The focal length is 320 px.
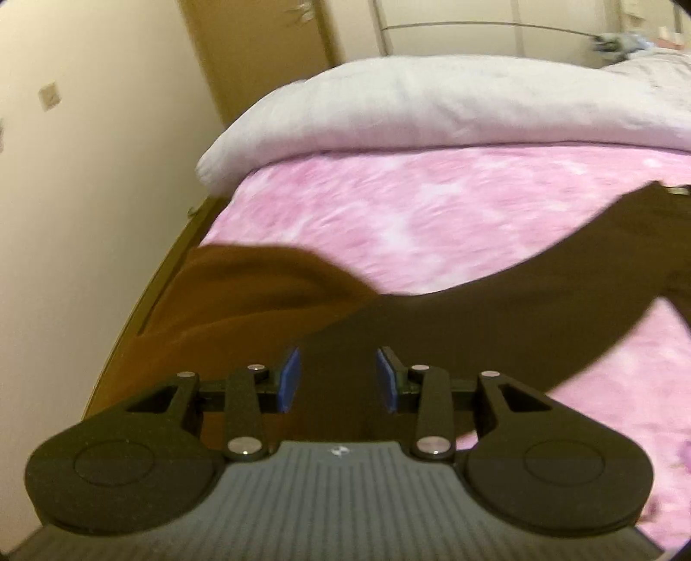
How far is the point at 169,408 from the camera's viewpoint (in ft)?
0.250

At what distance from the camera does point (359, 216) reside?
1.612 feet

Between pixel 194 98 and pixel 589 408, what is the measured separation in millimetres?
2352

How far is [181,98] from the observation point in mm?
1633

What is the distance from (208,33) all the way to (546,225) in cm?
223.4

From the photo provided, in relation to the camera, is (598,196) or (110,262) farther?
(110,262)

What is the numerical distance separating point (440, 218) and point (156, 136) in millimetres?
1712

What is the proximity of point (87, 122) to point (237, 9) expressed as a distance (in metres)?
1.174

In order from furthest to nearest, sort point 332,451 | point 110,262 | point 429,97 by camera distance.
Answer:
point 110,262 > point 429,97 > point 332,451

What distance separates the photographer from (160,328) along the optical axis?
35.9cm

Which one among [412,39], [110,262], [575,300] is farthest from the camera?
[412,39]

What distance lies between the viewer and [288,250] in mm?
389

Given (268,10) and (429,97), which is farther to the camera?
(268,10)

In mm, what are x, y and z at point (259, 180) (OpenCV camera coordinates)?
(-170, -201, 633)

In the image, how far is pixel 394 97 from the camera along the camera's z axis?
60.7cm

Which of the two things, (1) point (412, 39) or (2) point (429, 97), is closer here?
(2) point (429, 97)

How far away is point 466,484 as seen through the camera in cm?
5.2

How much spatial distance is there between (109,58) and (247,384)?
195.9cm

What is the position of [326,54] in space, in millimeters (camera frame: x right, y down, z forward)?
(-98, -1403, 1674)

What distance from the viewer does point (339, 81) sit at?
68.3 cm

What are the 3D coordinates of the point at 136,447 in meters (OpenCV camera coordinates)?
(-0.048, 0.039, 0.056)

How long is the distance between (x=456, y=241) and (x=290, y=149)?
434 millimetres

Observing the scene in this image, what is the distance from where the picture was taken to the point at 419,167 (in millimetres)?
576
